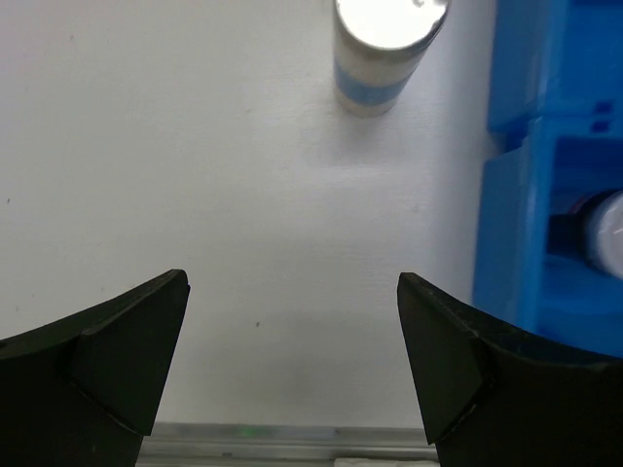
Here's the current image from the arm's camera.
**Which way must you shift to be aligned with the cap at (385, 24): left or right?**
Right, judging by the image.

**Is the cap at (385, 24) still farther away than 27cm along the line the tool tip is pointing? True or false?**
False

